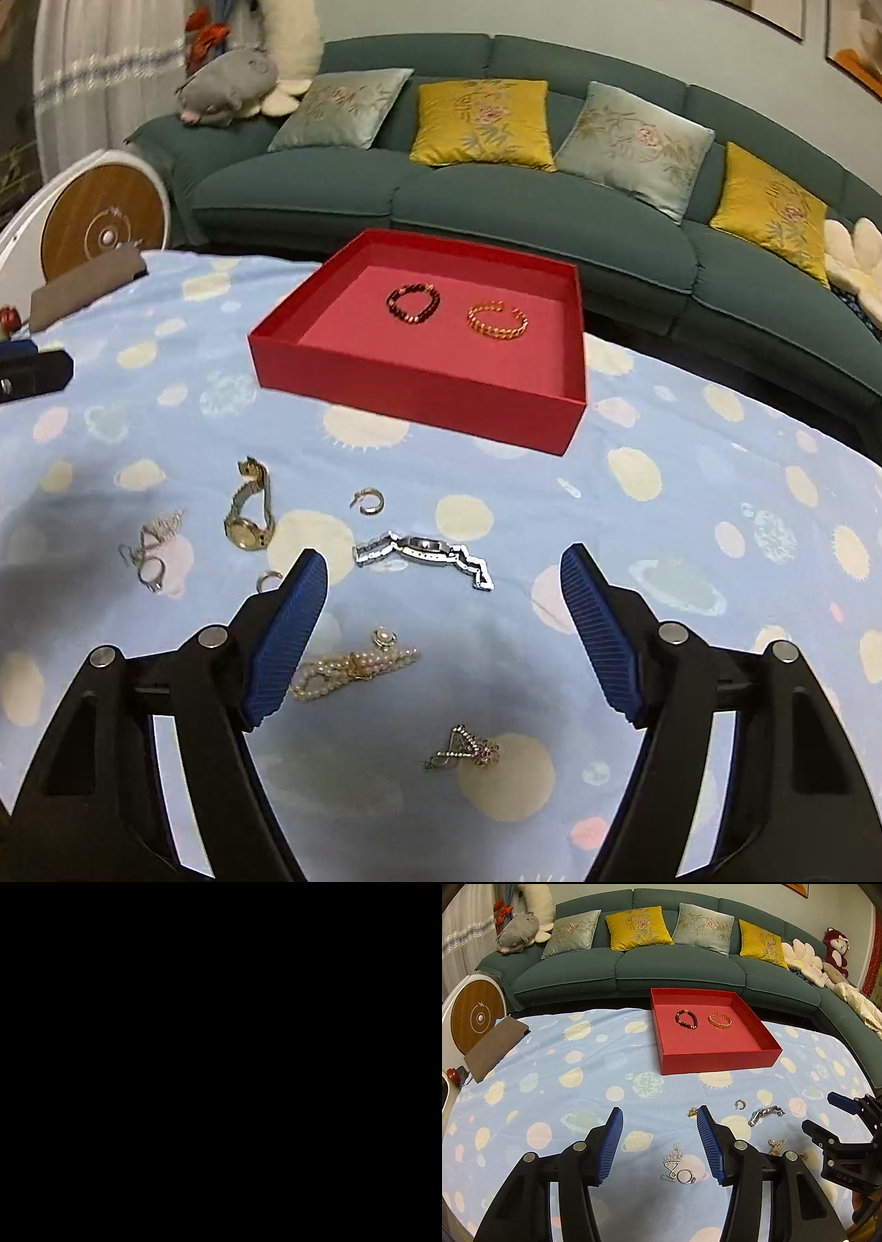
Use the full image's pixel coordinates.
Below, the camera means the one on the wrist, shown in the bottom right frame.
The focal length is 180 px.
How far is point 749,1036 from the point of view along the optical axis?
396 millimetres

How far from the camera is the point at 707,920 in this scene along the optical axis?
0.94 metres

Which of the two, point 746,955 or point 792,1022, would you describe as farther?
point 792,1022

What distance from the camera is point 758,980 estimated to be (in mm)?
841

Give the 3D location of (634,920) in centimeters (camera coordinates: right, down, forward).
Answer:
(-19.1, -98.5, 93.7)

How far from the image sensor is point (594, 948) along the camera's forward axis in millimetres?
1029

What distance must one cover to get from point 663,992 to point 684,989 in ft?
0.19

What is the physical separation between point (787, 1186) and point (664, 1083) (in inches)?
9.94

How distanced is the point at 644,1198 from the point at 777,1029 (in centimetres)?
50.7

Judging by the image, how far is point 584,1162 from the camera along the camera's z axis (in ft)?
0.21

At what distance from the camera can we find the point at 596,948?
1.01 meters

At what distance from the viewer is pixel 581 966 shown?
0.80m

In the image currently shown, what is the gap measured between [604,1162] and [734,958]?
1.30m

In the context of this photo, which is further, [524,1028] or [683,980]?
[683,980]

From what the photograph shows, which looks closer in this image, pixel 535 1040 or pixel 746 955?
pixel 535 1040

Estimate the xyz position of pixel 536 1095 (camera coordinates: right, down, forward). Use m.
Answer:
(-0.221, 0.056, 0.255)

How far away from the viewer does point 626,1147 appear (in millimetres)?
217
